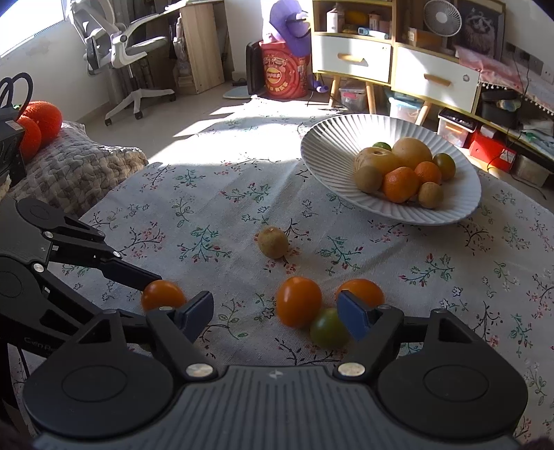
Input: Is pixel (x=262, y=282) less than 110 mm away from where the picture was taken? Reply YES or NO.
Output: NO
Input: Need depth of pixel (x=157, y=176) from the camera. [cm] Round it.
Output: Estimated at 31 cm.
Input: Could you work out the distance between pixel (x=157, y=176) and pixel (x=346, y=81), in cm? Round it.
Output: About 112 cm.
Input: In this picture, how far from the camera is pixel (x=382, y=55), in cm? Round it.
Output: The camera is 81 cm from pixel (x=382, y=55).
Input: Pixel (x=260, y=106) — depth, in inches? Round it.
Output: Pixel (x=260, y=106) sits about 17 in away.
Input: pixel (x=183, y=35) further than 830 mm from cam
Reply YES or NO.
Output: YES
